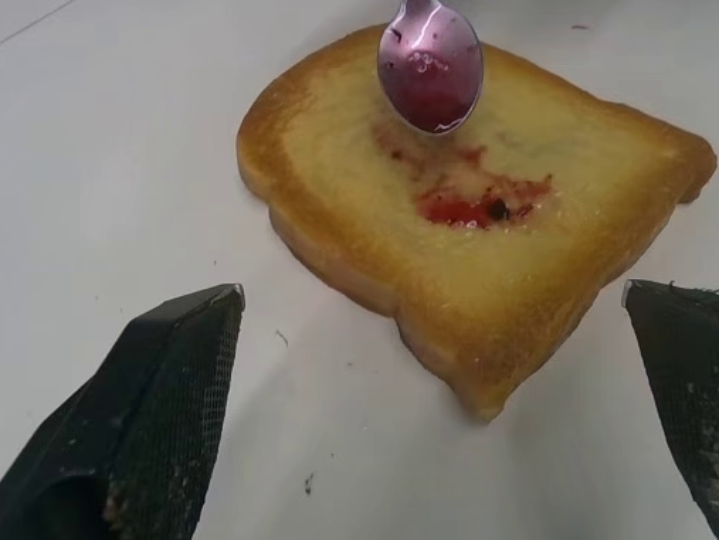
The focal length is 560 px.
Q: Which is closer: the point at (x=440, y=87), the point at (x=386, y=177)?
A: Closer: the point at (x=440, y=87)
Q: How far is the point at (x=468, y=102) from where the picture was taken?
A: I'd estimate 15.1 centimetres.
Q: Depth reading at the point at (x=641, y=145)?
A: About 16.6 centimetres from the camera.
